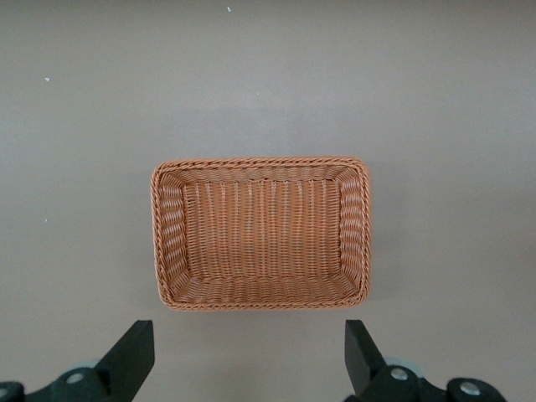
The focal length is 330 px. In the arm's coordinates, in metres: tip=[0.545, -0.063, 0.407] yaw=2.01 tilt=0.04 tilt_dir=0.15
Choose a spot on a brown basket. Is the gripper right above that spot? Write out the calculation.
Brown basket: pixel (255, 232)
Spot straight below the gripper: (267, 211)
Offset right in the image ~ -0.021 m
Offset up in the image ~ -0.038 m
Image right, in the arm's axes = (cos(yaw), sin(yaw)) = (cos(2.01), sin(2.01)) = (-0.425, 0.905)
Image up, in the arm's axes = (-sin(yaw), cos(yaw)) = (-0.905, -0.425)
Move = offset right * image right + offset up * image up = -0.021 * (-0.425, 0.905) + (-0.038) * (-0.905, -0.425) = (0.043, -0.003) m
Goal = tip + move = (0.545, -0.063) + (0.043, -0.003) = (0.588, -0.066) m
Length of the move = sqrt(0.043**2 + (-0.003)**2) = 0.043 m
Lined up (within 0.02 m)? 0.043 >= 0.02, so no
